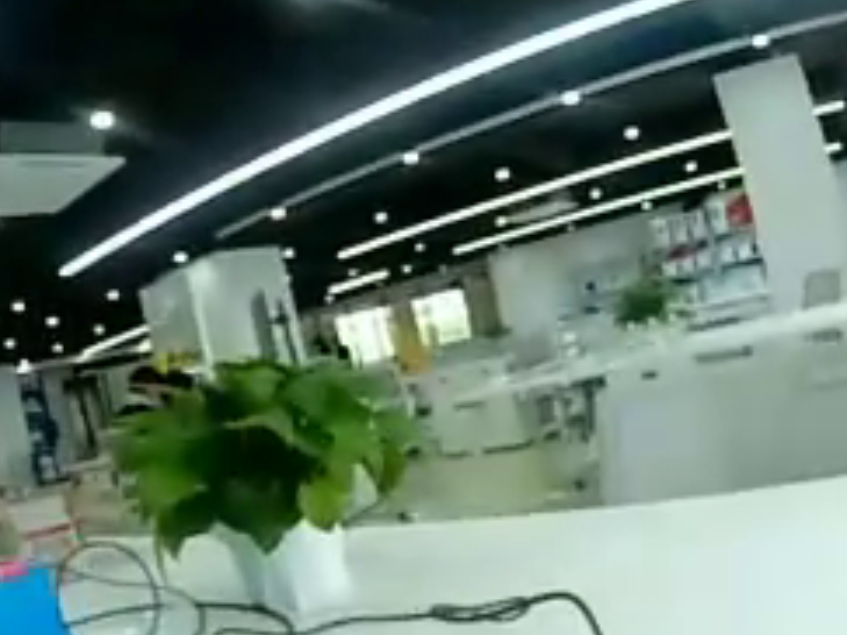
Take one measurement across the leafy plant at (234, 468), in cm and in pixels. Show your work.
True size ≈ 28.3 cm
Edges: (145, 517), (366, 398)
Size in pixels = √((366 − 145)² + (517 − 398)²) = 251 px
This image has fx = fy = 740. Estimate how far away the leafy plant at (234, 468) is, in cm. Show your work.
Depth = focal length × true size / size in pixels = 740 × 28.3 / 251 = 83.4 cm
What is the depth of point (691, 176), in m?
4.855
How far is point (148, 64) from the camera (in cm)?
335.3
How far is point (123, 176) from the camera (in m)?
4.478
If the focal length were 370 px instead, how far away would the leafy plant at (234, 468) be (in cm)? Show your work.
Depth = focal length × true size / size in pixels = 370 × 28.3 / 251 = 41.7 cm
